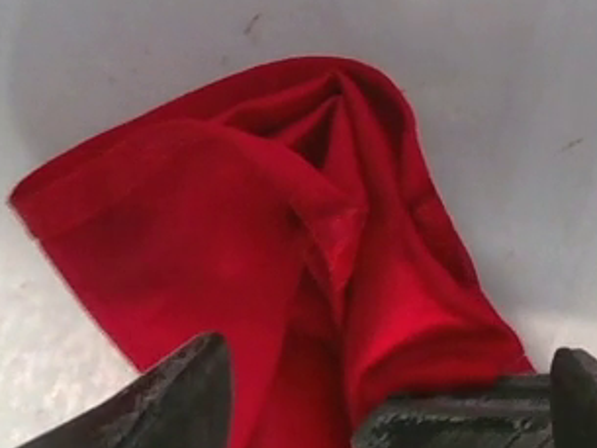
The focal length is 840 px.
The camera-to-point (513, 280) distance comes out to 229 mm.
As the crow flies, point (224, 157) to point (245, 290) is 30 mm.
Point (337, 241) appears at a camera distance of 171 mm.
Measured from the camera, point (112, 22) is 169 mm away.
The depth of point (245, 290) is 185 mm.
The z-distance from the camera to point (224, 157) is 174 mm.
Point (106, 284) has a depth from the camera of 180 mm.
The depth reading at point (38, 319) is 182 mm.
